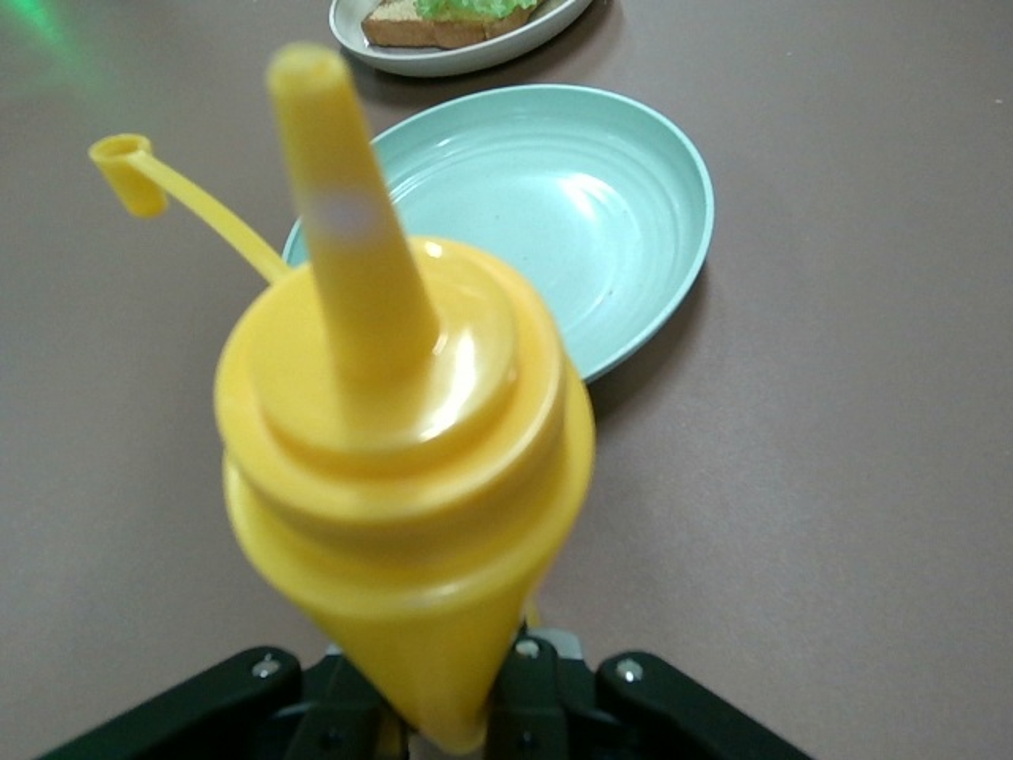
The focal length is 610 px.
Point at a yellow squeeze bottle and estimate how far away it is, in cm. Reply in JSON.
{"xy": [405, 426], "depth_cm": 6.1}
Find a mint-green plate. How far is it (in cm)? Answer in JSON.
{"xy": [575, 182], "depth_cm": 30.4}
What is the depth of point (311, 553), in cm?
6.7
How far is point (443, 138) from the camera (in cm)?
33.0
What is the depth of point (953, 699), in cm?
16.9
